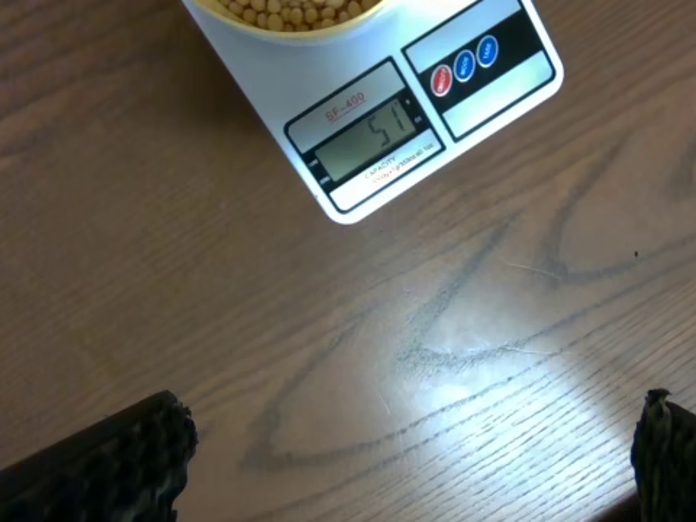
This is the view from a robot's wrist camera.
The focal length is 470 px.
[request] how much further does the gripper need to advance to be level with the display
Use inches.
[reply] 7.2
[request] The scale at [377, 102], left of the hand or right of it?
[reply] left
[request] What's the left-right separation from the fingertips to the pale-yellow bowl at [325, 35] (inches)? Use signs: + is left.
[reply] 1.5
[request] How far in the gripper's pointing direction does the pale-yellow bowl lie beyond the fingertips (inches)?
[reply] 5.9
[request] how far forward along the approach axis is the scale relative to the finger tips
Use inches.
[reply] 7.3
[request] Using the camera on the wrist, should the hand be nudged up or down to point right at the display?
[reply] up
